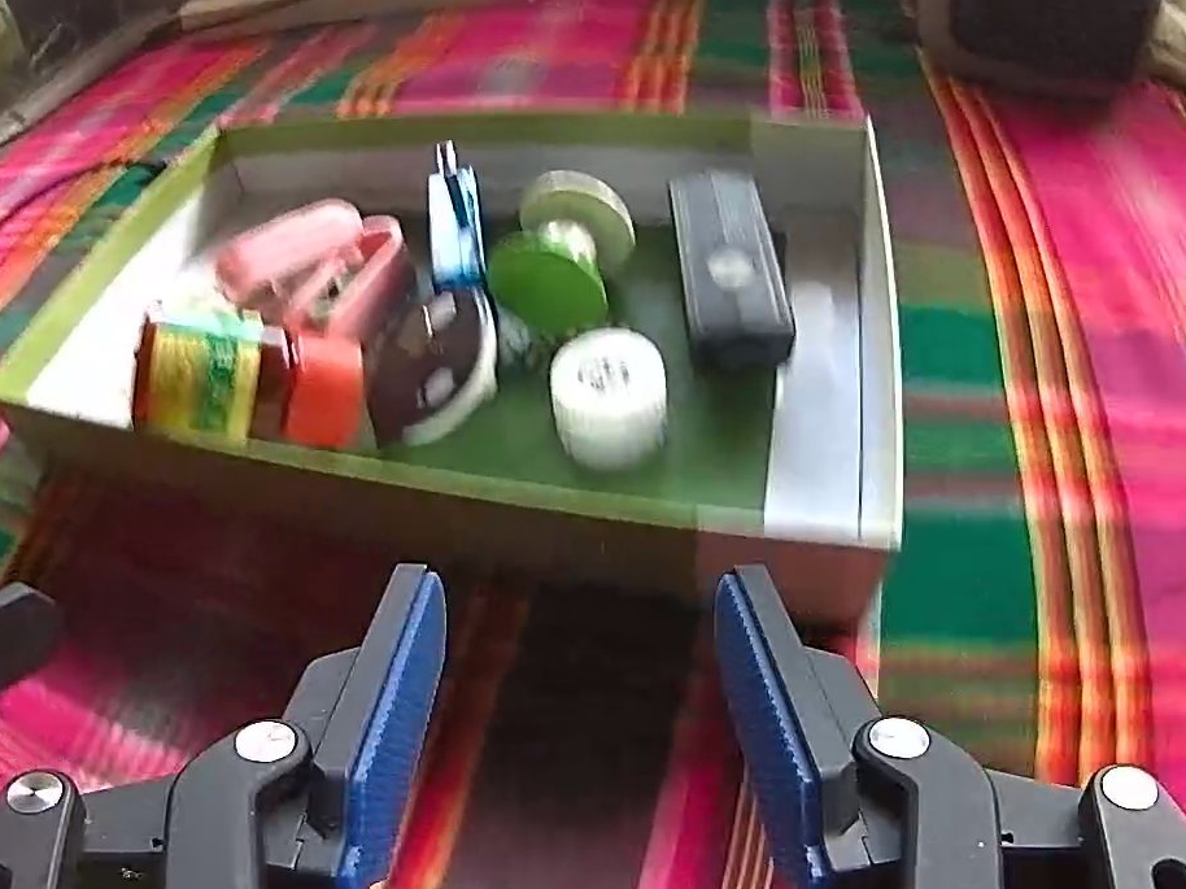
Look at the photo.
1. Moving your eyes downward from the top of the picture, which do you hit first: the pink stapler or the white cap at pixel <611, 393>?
the pink stapler
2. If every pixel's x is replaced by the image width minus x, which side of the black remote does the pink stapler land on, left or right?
right
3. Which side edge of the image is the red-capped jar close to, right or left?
left
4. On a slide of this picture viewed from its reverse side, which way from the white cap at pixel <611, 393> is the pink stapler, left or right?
right
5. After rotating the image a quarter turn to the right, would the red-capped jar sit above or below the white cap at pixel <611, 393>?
above
